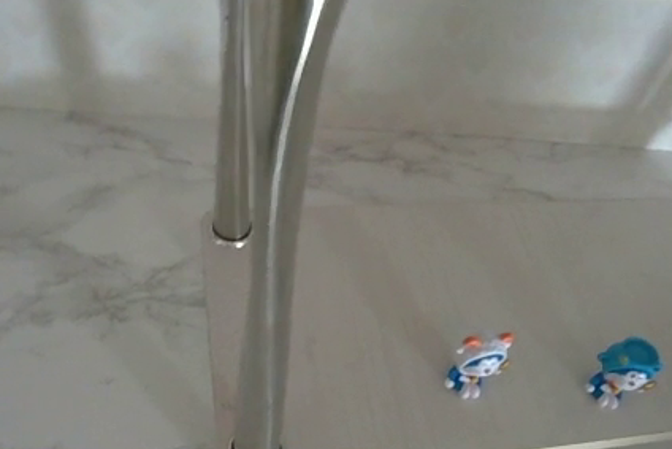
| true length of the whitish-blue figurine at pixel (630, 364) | 47 mm. |
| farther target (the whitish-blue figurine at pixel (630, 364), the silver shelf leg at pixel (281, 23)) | The whitish-blue figurine. |
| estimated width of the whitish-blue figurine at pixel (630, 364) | 29 mm. |
